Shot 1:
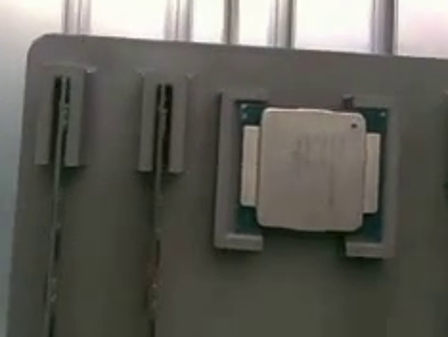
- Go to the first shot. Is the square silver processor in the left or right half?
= right
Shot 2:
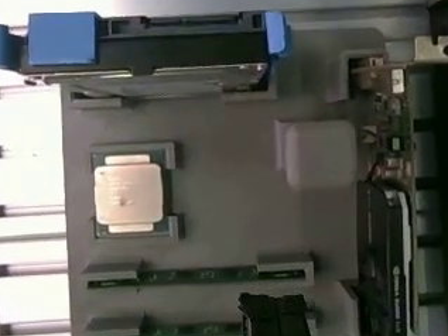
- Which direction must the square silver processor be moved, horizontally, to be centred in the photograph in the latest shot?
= right
